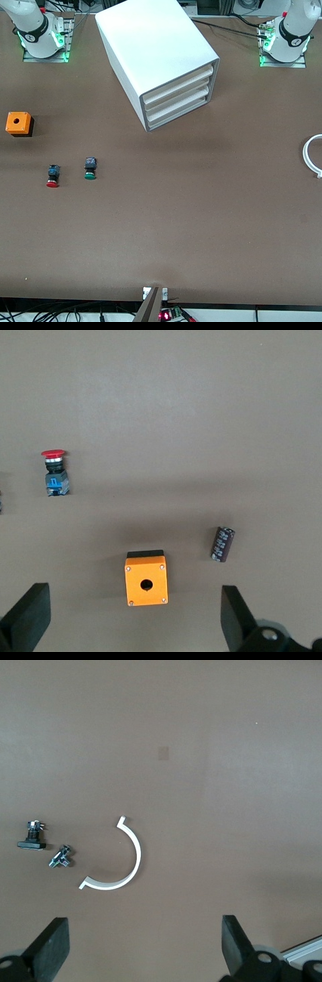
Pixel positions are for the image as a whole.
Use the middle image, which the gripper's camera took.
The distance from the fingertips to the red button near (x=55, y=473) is 383 millimeters.
